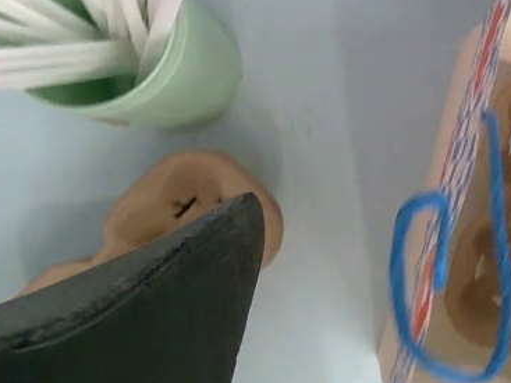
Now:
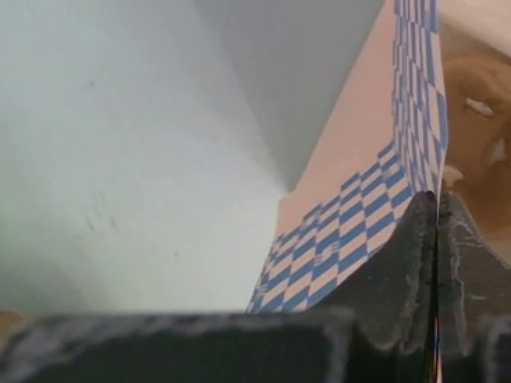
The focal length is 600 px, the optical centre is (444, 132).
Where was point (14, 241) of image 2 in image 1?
[236, 118]
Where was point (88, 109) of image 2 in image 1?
[327, 46]
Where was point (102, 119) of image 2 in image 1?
[333, 56]
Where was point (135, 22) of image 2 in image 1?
[381, 2]
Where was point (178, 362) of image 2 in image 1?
on the gripper
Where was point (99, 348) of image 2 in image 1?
on the gripper
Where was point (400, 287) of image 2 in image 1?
on the gripper
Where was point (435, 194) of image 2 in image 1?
on the gripper
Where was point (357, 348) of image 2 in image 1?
on the gripper
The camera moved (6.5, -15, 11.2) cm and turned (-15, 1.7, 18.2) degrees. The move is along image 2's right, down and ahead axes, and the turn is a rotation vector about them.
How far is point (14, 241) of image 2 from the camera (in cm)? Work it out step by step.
Match in image 1: (236, 118)
Lens distortion: too large to triangulate
Depth ~ 37.1 cm
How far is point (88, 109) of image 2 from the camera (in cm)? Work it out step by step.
Match in image 1: (327, 46)
Lens distortion: small
With the camera's turn undone = (327, 46) rotated by (15, -1.7, -18.2) degrees = (251, -74)
Parallax in y = -74 - 109 = -183 px
Pixels from centre = -74 - 132 = -206 px
Depth = (focal length * move down - pixels from centre * move ahead) / parallax = (600 * (-15) - (-206) * 11.2) / (-183) = (-9000 - (-2307.2)) / (-183) = -6692.8 / (-183) = 36.6 cm
